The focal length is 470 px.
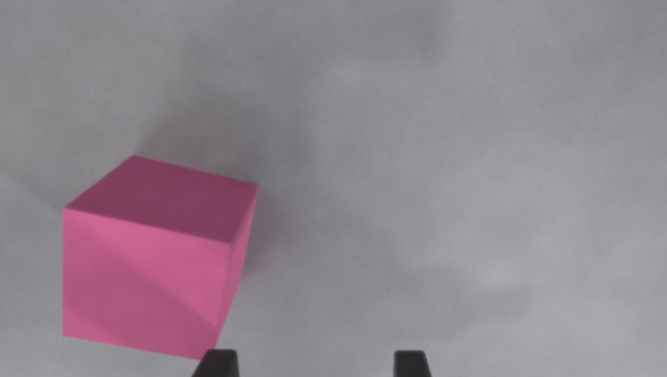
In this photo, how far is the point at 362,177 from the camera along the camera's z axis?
0.419 ft

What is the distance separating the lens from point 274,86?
0.119m

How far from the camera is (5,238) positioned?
0.454ft

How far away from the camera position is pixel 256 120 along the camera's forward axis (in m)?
0.123

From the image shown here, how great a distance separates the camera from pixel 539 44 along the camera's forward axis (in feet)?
0.371

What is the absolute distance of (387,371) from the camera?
154 millimetres

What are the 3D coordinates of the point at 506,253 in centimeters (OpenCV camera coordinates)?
(5.2, 2.0, 13.6)

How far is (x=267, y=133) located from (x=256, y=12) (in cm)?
2.9

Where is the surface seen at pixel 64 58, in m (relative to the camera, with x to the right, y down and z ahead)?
(-0.064, -0.031, 0.119)

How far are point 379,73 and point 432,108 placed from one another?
16 millimetres

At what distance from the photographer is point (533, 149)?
4.85 inches

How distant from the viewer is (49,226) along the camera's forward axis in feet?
0.448

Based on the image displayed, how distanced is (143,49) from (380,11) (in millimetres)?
57

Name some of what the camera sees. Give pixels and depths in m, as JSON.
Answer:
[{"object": "cube", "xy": [155, 256], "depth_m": 0.101}]

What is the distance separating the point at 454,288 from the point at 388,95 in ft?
0.208
